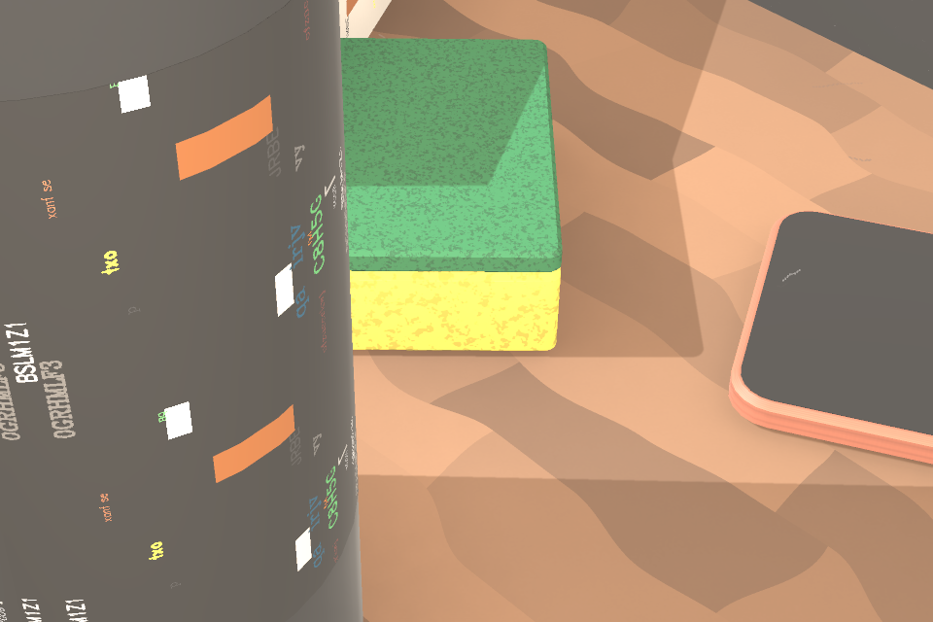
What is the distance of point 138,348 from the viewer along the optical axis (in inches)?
9.13

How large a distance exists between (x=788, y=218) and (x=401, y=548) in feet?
0.459

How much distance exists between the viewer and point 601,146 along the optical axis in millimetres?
463

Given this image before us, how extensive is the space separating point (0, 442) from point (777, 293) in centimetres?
21.8

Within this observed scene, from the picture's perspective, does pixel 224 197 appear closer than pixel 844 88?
Yes

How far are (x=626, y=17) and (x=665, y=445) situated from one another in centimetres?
18.1

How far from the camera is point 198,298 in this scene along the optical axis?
232mm

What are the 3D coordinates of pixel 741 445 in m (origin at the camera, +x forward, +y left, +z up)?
(0.377, -0.061, -0.030)

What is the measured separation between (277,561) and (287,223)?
0.066 metres

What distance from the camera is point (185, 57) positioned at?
208 mm

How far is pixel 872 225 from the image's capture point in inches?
16.71

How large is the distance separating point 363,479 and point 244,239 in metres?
0.143

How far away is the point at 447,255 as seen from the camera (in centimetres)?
37.8

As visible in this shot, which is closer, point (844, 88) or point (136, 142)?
point (136, 142)

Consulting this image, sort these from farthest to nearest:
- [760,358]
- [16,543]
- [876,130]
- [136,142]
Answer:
[876,130], [760,358], [16,543], [136,142]

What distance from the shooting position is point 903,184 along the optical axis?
1.482ft

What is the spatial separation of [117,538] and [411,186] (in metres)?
0.161

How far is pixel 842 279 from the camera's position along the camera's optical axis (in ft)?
1.340

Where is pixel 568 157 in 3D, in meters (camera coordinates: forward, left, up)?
(0.459, -0.027, 0.041)

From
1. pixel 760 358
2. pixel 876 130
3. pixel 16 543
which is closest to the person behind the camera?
pixel 16 543

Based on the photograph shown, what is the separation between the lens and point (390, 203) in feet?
1.284

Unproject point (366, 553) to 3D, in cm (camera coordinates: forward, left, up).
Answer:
(35.2, 2.1, -5.0)

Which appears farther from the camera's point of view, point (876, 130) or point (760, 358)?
point (876, 130)
